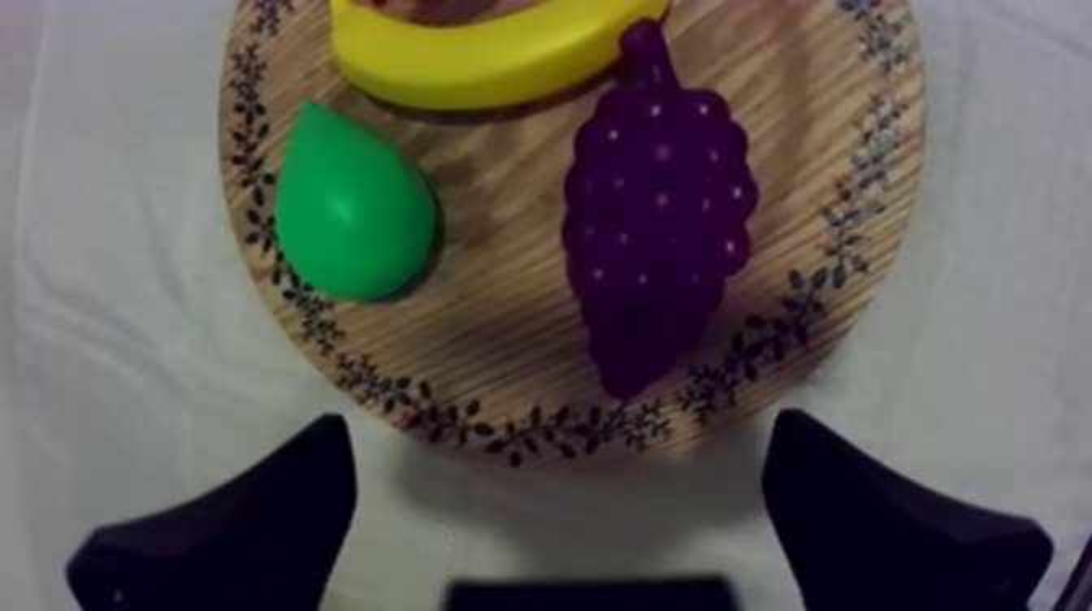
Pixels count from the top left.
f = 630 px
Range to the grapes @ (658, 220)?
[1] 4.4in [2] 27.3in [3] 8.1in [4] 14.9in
[3] 8.1in
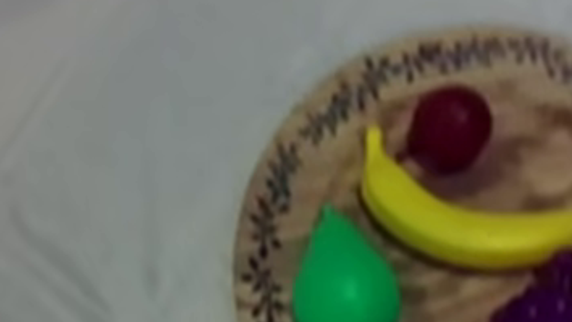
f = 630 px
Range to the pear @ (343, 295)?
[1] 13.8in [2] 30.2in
[1] 13.8in
